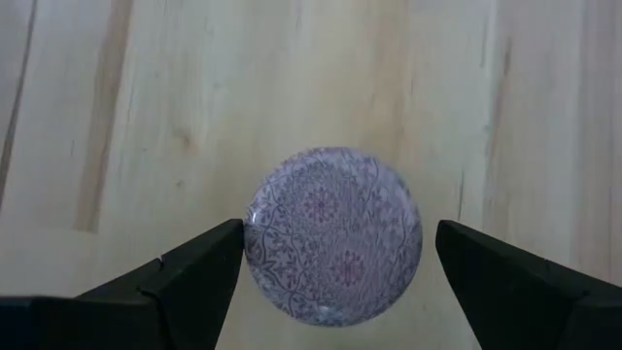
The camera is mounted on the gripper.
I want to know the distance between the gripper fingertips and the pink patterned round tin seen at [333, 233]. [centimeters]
0.7 centimeters
